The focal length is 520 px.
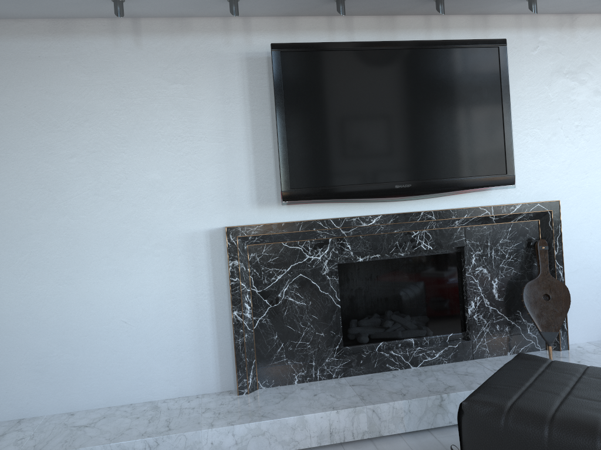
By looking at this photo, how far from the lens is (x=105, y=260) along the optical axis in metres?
2.32

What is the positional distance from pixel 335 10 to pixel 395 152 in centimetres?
72

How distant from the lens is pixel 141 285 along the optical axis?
2.35 meters

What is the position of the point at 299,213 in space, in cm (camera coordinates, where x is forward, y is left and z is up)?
(248, 0, -4)

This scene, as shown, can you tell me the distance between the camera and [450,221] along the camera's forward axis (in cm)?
254

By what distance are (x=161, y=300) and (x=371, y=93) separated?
4.44ft

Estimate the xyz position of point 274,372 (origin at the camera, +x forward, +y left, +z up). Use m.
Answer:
(2.43, 0.12, -0.79)

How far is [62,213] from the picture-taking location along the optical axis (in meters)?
2.29

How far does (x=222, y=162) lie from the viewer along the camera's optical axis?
2412 mm

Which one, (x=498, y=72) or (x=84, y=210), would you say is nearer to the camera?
(x=84, y=210)

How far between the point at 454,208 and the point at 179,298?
4.51 feet

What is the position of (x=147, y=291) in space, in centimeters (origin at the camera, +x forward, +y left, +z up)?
(235, 69, -40)

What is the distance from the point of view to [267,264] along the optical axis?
7.93 feet

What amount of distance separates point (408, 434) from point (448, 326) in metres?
0.63

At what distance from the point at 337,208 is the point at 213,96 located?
78 cm

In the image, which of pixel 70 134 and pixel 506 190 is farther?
pixel 506 190

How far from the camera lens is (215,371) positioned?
2.41 metres

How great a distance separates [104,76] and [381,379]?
1875mm

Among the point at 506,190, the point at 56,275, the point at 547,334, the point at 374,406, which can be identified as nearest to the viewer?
the point at 374,406

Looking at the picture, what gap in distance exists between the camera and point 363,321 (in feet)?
8.36

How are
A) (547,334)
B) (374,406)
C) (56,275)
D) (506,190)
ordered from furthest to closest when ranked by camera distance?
(506,190) → (547,334) → (56,275) → (374,406)

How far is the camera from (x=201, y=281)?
2.40 meters

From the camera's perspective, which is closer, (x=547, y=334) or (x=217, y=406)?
(x=217, y=406)
